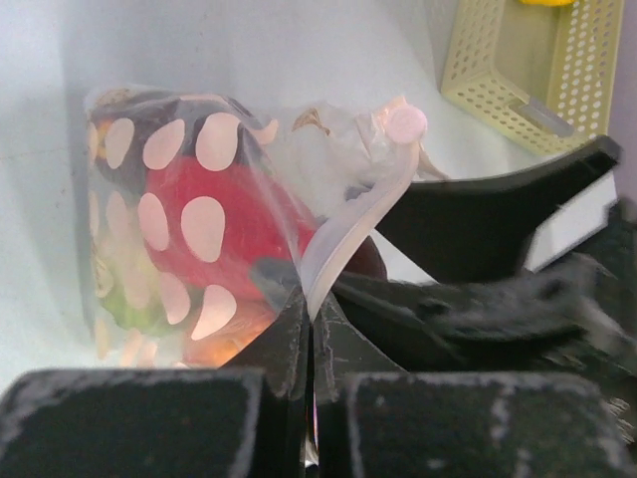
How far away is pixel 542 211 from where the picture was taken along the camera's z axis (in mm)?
189

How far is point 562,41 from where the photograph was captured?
60.9 cm

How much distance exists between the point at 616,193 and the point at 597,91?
10.82 inches

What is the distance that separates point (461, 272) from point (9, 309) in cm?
30.3

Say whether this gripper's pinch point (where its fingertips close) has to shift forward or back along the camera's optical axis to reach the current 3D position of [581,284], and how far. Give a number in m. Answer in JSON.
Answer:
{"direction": "back", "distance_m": 0.040}

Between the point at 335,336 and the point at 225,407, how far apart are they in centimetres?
6.6

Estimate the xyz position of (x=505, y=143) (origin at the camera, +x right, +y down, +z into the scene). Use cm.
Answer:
(24.5, -12.5, 56.0)

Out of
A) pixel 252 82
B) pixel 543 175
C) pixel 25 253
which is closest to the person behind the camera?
pixel 543 175

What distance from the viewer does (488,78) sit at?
17.34 inches

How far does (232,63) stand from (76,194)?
0.18 metres

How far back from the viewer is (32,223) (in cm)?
30.7

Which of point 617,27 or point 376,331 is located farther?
point 617,27

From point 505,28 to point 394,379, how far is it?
2.155 feet

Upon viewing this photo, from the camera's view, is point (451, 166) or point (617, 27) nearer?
point (451, 166)

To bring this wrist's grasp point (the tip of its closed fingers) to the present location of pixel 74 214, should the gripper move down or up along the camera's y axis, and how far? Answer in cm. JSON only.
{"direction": "up", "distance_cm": 3.8}

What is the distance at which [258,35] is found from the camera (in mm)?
399

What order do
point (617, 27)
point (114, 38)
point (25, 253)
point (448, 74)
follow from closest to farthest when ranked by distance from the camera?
point (25, 253) < point (114, 38) < point (448, 74) < point (617, 27)

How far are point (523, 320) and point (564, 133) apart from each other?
0.47 meters

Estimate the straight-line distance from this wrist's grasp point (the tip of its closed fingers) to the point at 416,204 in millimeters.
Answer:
90

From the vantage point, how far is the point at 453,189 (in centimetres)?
20.4

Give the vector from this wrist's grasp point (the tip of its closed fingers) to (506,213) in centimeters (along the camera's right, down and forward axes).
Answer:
(8.8, -3.1, 4.7)

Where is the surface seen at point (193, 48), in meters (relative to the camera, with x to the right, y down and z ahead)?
(-0.108, -0.165, 0.369)

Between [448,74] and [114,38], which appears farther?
[448,74]

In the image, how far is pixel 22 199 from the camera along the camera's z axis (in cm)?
30.5

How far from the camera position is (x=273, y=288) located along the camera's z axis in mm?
162

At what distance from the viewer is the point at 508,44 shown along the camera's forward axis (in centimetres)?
56.9

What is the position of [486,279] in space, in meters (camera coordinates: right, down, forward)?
(0.084, 0.020, 0.213)
